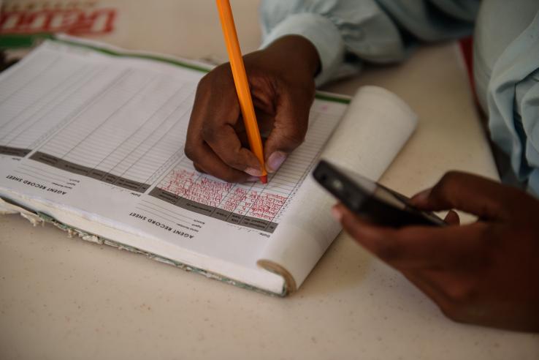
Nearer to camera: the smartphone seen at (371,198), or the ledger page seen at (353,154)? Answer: smartphone
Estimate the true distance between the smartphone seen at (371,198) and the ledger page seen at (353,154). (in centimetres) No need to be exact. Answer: 18
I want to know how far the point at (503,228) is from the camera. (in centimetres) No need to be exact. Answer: 52
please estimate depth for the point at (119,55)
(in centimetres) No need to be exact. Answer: 89
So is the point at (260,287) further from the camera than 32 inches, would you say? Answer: Nope.
